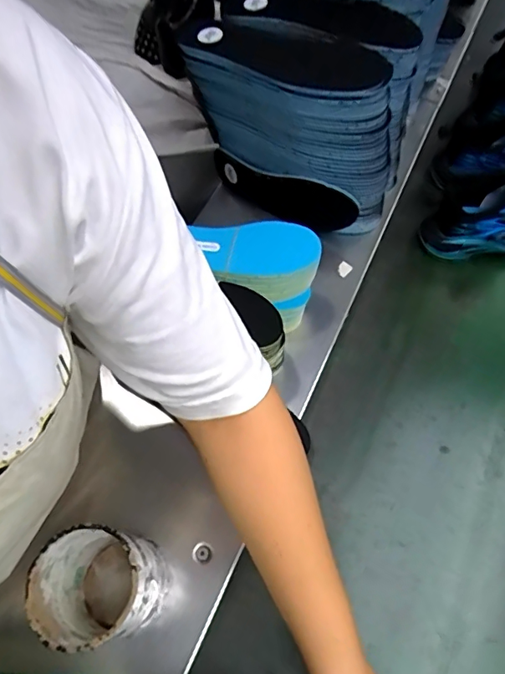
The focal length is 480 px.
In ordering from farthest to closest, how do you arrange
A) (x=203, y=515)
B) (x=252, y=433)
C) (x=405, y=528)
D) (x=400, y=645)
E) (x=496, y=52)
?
(x=496, y=52)
(x=203, y=515)
(x=405, y=528)
(x=400, y=645)
(x=252, y=433)

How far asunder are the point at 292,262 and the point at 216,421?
0.762 feet

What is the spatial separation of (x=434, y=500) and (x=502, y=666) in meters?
0.14

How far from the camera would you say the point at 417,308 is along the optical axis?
23.97 inches

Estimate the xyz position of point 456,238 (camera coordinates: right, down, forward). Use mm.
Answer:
(254, -122, 601)

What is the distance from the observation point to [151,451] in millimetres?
651

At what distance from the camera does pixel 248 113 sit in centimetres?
55.5

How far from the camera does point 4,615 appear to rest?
1.599 feet

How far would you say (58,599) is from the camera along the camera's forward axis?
392 millimetres

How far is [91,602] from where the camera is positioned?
0.44 meters

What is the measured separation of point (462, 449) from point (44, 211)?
471mm

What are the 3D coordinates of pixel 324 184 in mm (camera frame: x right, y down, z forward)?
(85, -179, 567)

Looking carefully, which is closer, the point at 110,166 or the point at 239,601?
the point at 110,166

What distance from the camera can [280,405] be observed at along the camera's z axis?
31.7 cm

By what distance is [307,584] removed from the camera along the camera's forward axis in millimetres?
297

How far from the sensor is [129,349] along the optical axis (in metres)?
0.27

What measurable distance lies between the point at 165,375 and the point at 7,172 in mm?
131

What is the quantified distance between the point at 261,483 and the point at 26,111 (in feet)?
0.76

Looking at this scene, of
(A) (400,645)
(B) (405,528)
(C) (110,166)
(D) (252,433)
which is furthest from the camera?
(B) (405,528)

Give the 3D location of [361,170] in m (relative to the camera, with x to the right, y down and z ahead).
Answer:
(0.125, -0.191, 0.553)

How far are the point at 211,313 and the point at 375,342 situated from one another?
0.35m

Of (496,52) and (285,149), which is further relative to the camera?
(496,52)
